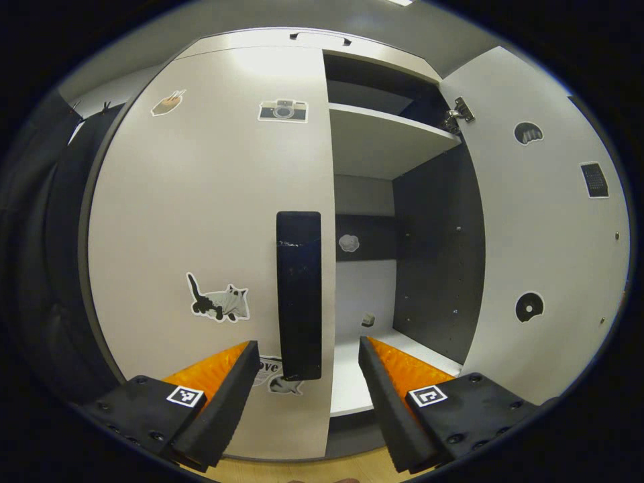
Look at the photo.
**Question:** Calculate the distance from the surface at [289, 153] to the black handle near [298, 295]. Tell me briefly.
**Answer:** That's roughly 0.137 m.

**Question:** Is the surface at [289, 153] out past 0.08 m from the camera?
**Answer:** Yep.

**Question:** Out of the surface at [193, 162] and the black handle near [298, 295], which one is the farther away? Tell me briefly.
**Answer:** That would be the surface at [193, 162].

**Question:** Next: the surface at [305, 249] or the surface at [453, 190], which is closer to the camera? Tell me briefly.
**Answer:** The surface at [305, 249] is closer to the camera.

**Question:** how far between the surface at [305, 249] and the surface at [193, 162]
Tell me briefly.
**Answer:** Roughly 0.139 m.

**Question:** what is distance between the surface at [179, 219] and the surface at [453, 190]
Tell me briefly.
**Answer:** I get 0.389 m.

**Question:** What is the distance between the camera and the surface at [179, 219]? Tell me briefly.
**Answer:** That's 0.153 m.

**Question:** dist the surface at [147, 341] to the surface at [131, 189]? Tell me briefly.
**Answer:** Roughly 0.176 m.

